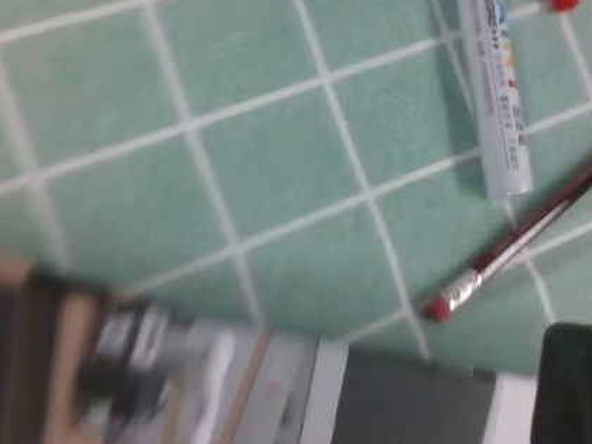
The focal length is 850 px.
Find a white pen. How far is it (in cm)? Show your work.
Location: (485, 41)
Edges: (463, 29), (506, 22)
Size in the image = √((506 − 463)² + (29 − 22)²) = 44 px
Actual size ≈ 1.4 cm
Distance from the camera = focal length × actual size / size in the image = 850 × 1.4 / 44 = 27.0 cm
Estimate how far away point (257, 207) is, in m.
0.262
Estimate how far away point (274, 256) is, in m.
0.263
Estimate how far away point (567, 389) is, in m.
0.102
